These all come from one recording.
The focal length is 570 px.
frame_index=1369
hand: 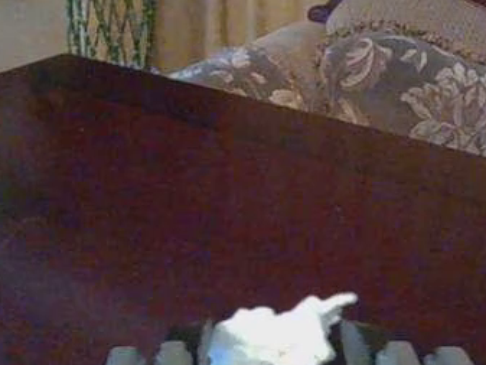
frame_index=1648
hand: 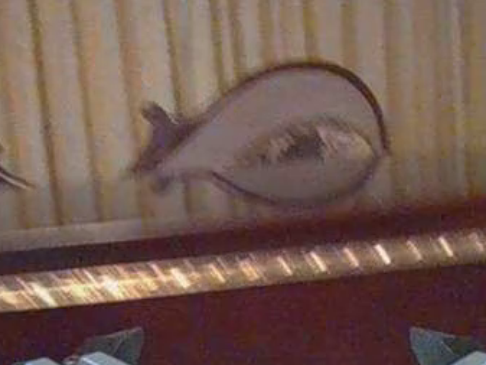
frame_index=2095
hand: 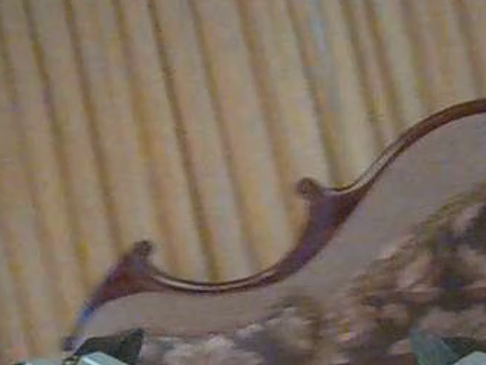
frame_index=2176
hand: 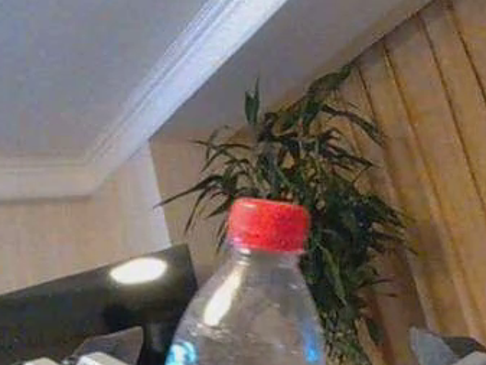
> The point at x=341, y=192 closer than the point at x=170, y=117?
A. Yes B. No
A
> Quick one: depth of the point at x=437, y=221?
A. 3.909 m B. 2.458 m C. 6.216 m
B
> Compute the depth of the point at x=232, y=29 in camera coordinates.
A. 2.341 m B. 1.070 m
A
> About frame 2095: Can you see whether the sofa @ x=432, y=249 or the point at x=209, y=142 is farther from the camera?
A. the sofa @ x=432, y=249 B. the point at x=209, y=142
B
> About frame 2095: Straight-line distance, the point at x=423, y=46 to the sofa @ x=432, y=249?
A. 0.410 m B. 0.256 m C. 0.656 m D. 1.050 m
D
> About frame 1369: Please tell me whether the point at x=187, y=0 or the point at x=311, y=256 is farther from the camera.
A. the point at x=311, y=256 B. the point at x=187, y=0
B
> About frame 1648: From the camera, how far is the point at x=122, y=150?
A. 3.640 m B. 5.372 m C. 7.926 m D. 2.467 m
D
